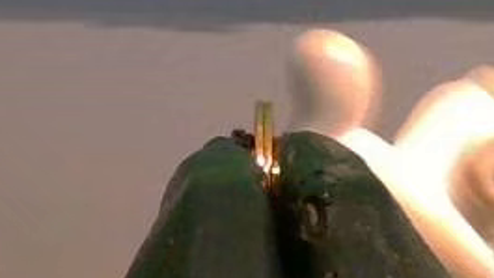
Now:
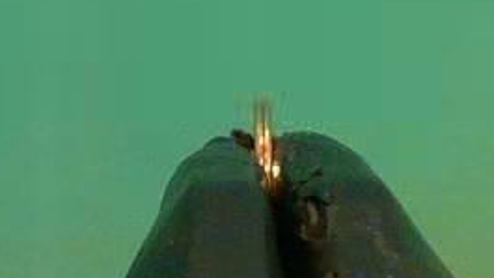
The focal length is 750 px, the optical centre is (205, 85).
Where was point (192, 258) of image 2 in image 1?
on the gripper
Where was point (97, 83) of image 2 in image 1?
out of view
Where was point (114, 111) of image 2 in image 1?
out of view
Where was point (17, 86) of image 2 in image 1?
out of view
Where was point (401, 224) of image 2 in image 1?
on the gripper
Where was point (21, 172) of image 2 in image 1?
out of view
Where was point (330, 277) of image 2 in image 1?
on the gripper
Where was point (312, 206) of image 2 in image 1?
on the gripper
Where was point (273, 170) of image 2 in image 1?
on the gripper
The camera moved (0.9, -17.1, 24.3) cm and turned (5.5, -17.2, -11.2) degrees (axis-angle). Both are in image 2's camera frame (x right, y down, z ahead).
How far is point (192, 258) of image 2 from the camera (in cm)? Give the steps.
In image 1: it moves with the camera, so can't triangulate
Estimated depth: about 6.5 cm
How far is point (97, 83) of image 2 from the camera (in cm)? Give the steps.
In image 1: out of view, so can't triangulate
Estimated depth: about 16.2 cm
